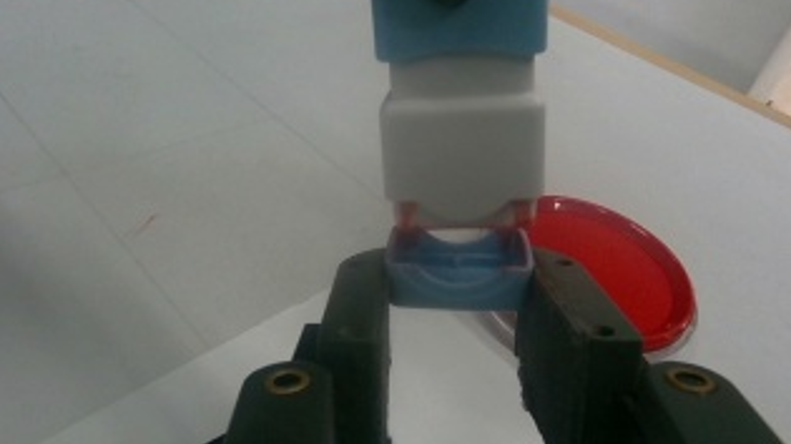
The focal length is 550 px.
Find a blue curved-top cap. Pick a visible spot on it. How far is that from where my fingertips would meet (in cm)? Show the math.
Where the fingertips would meet: pixel (449, 294), depth ≈ 11.2 cm
Blue curved-top cap: pixel (493, 23), depth ≈ 7.7 cm
Ahead = object depth - fingertip depth = 7.7 - 11.2 = -3.5 cm
Right of the fingertips ≈ 0.4 cm
Down from the fingertips ≈ -4.0 cm
Straight-line distance = √(ahead² + right² + down²) = √((-3.5)² + 0.4² + (-4.0)²) = 5.3 cm
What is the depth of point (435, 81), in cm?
8.0
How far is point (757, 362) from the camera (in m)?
0.19
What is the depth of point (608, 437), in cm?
7.2
